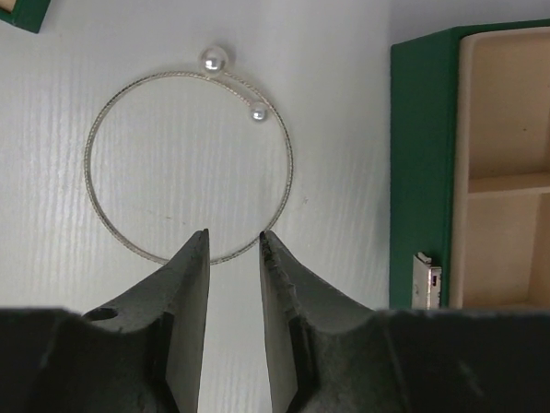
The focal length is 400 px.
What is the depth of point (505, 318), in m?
0.034
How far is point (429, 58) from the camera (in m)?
0.166
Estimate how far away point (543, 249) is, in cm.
22.4
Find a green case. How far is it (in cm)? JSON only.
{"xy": [425, 57], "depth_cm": 17.1}
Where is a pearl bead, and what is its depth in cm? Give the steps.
Pixel: (214, 58)
Edge pixels: (214, 46), (214, 76)
Span in the image = 76 − 46 = 30 px
Physical span ≈ 1.4 cm
Distance = focal length × physical span / span in the image = 400 × 1.4 / 30 = 18.7 cm
